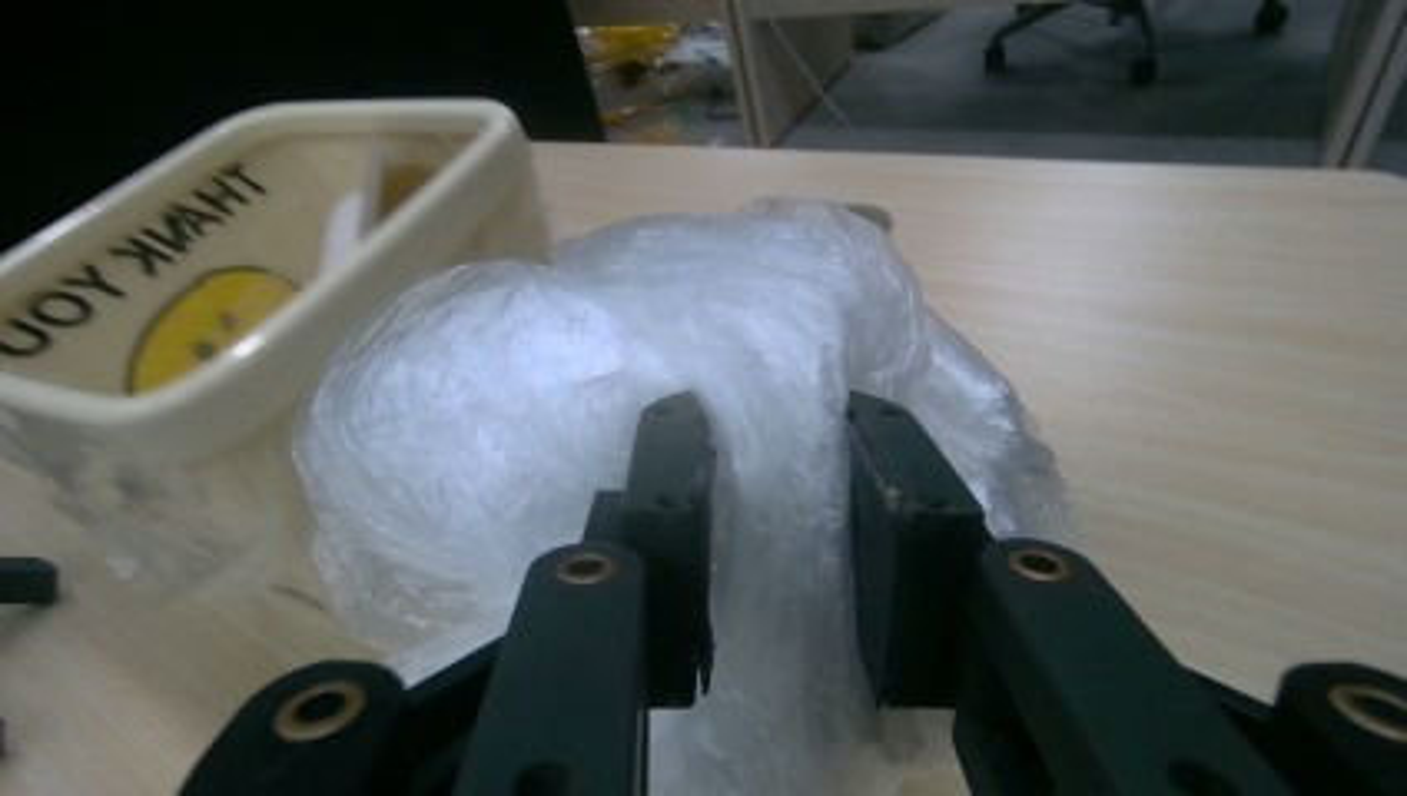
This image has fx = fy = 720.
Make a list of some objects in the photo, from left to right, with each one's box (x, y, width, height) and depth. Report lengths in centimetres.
white plastic basket: [0, 100, 551, 364], 28.8 cm
black monitor: [0, 0, 604, 252], 99.5 cm

